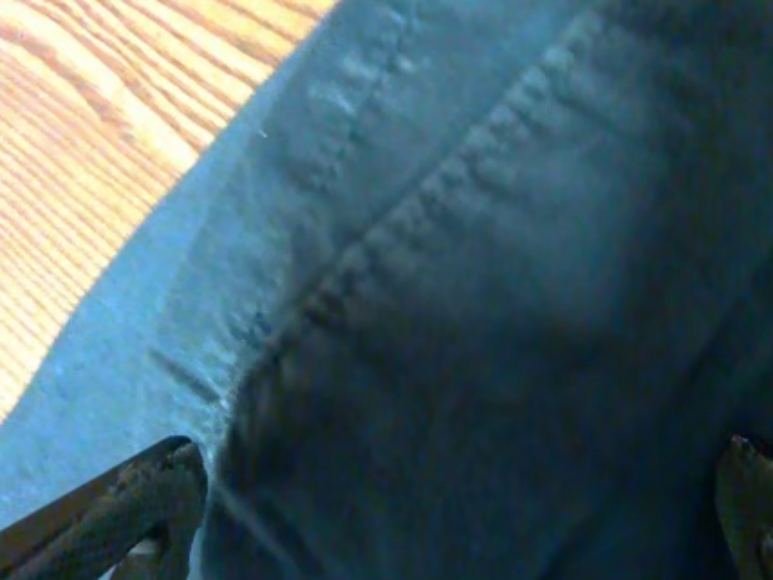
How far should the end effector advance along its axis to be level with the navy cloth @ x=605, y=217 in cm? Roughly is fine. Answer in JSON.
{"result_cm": 3}
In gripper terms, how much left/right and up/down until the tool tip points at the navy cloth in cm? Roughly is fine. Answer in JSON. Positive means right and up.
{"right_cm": 3, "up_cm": 3}
